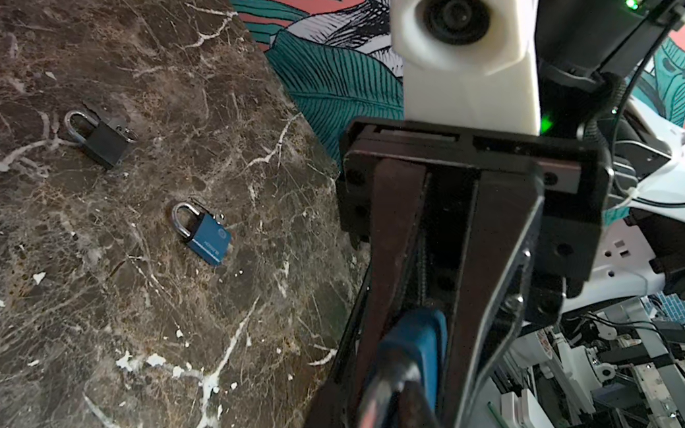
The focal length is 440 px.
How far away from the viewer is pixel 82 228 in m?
0.350

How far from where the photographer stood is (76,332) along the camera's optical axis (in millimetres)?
322

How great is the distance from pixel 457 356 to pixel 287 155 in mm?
529

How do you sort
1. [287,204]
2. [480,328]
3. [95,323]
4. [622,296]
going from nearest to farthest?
[480,328] → [95,323] → [622,296] → [287,204]

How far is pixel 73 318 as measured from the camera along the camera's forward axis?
1.060 feet

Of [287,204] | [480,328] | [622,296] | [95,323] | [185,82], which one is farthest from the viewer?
[287,204]

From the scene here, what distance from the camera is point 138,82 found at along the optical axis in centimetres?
45.0

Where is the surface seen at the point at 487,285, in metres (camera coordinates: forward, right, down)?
(0.131, 0.042, 0.019)

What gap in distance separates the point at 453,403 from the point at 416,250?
44mm

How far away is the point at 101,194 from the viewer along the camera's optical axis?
0.373m

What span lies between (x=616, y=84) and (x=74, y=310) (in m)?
0.357

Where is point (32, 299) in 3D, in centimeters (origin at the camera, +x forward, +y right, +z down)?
(30.7, -19.9, 4.9)

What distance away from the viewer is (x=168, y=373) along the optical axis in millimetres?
365

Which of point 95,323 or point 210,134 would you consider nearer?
point 95,323

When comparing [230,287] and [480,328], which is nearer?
[480,328]

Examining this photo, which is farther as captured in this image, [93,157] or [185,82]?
[185,82]

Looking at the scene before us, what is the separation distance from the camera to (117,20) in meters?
0.461

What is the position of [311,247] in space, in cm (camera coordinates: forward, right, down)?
(58.9, -3.9, 3.7)

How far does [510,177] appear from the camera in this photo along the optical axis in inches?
5.67

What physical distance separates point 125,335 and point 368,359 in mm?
281

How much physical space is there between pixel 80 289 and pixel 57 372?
0.171 feet

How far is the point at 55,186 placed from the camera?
0.344 m

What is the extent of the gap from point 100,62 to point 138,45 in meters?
0.060
